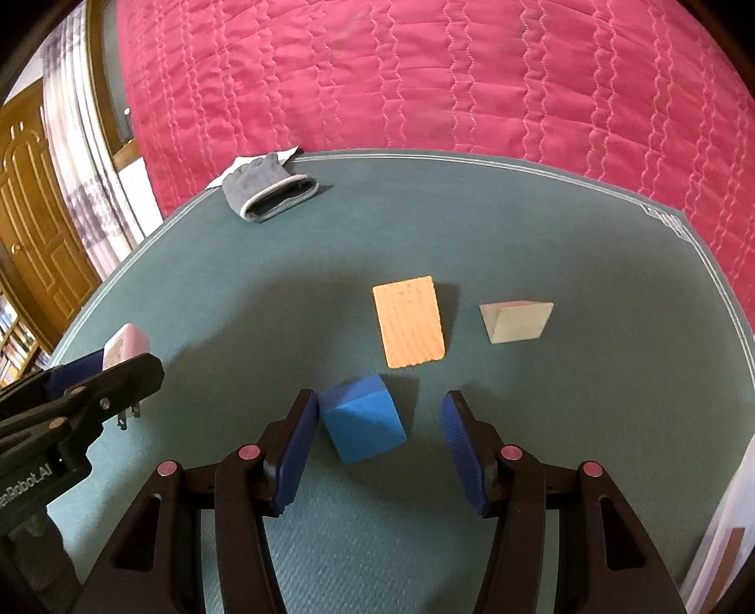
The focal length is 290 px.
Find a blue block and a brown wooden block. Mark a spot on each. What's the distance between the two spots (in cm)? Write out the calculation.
Blue block: pixel (357, 412), depth ≈ 11.2 cm
Brown wooden block: pixel (407, 305), depth ≈ 13.9 cm
Gap in the image plane ≈ 4.9 cm
Depth gap = 13.9 − 11.2 = 2.7 cm
Straight-line distance = √(gap in the image plane² + depth gap²) = √(4.9² + 2.7²) = 5.6 cm
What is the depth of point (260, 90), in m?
0.35
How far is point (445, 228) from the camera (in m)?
0.22
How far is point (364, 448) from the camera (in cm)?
11.4
